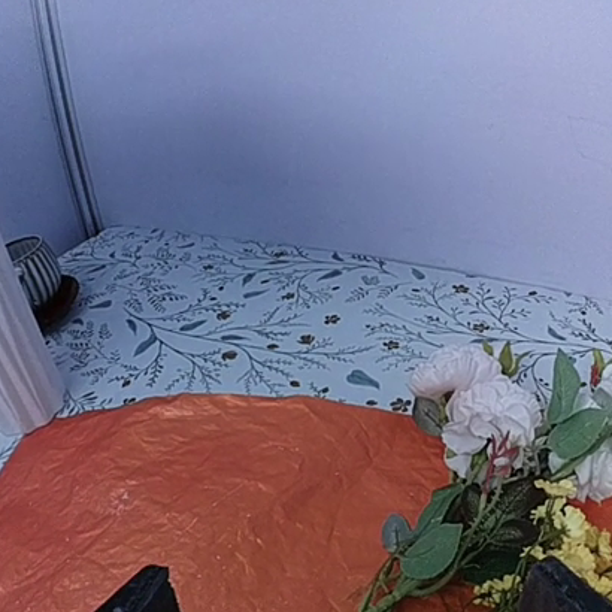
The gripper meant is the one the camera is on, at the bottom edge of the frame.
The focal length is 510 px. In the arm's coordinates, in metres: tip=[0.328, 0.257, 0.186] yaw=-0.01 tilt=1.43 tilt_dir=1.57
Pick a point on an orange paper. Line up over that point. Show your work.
Orange paper: pixel (261, 499)
Where the gripper would land: below the picture
Offset right in the picture ≈ -0.065 m
Offset up in the picture ≈ 0.150 m
Picture right, in the arm's axes = (cos(yaw), sin(yaw)) = (cos(-0.01), sin(-0.01)) = (1.000, -0.010)
Picture up, in the arm's axes = (-sin(yaw), cos(yaw)) = (0.010, 1.000)
Move = offset right × picture right + offset up × picture up = -0.065 × (1.000, -0.010) + 0.150 × (0.010, 1.000) = (-0.064, 0.151) m
Target = tip + move = (0.328, 0.257) + (-0.064, 0.151) = (0.264, 0.408) m
Distance to move = √((-0.064)² + 0.151²) = 0.164 m
Lined up to begin with (within 0.02 m)? 0.164 ≥ 0.02, so no
